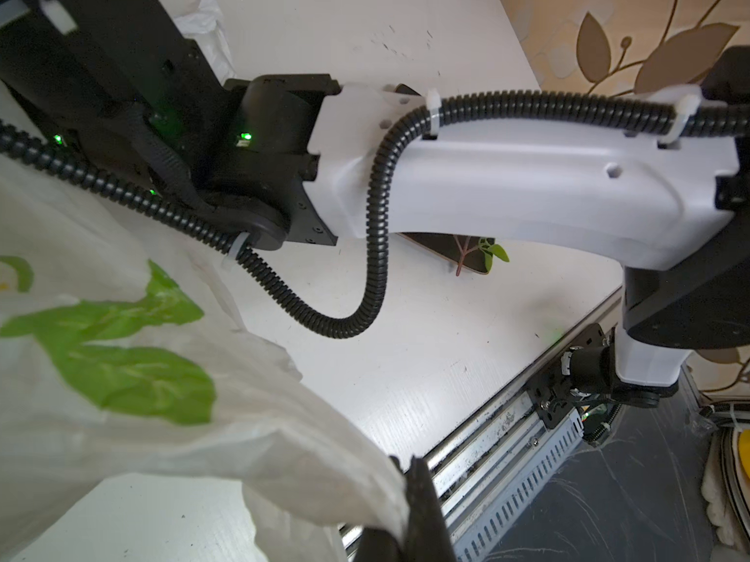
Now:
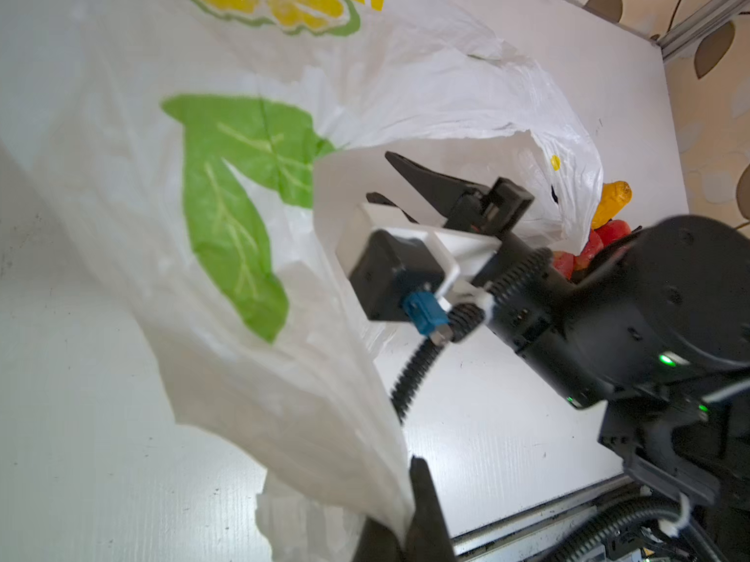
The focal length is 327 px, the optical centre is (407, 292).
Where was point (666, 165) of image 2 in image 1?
[509, 56]
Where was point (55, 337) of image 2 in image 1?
out of view
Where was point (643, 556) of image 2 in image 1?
[581, 412]
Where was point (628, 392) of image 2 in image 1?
moved
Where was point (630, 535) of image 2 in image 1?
[560, 401]
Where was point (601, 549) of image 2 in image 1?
[540, 423]
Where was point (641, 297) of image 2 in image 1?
moved
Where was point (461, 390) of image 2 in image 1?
[363, 346]
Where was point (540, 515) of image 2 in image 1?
[477, 422]
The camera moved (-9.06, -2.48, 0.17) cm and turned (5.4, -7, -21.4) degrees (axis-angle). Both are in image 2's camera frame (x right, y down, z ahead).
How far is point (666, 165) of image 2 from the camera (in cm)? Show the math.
In image 1: (509, 56)
Lens distortion: small, but non-square pixels can throw off triangulation
Depth by eye: about 60.6 cm
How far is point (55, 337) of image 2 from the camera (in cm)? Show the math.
In image 1: out of view, so can't triangulate
Depth by eye: about 23.5 cm
